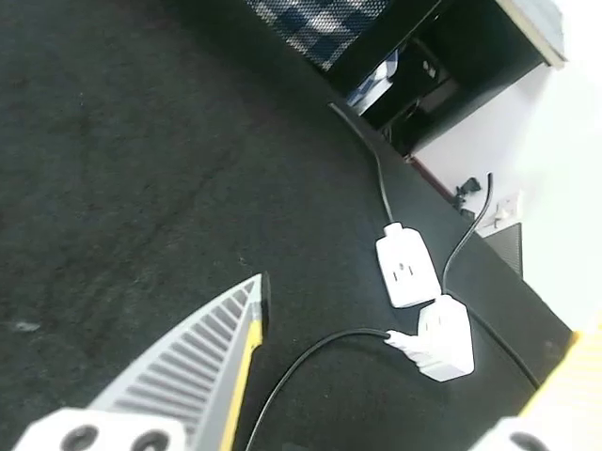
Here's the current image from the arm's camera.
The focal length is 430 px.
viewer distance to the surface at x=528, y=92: 1236 millimetres
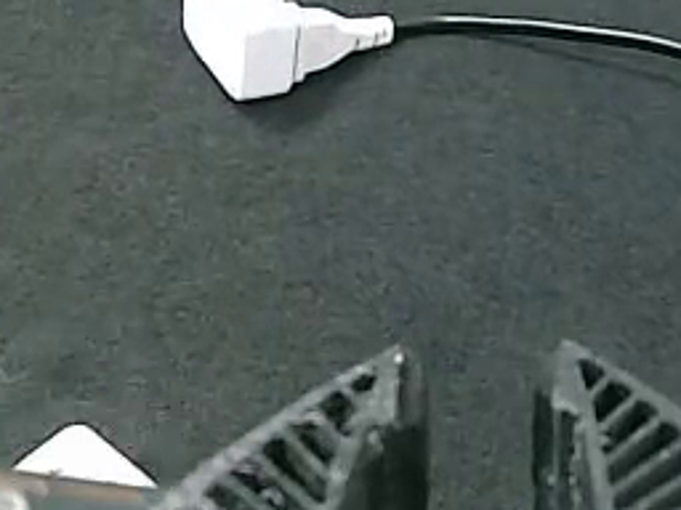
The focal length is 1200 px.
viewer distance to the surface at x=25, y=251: 330 millimetres
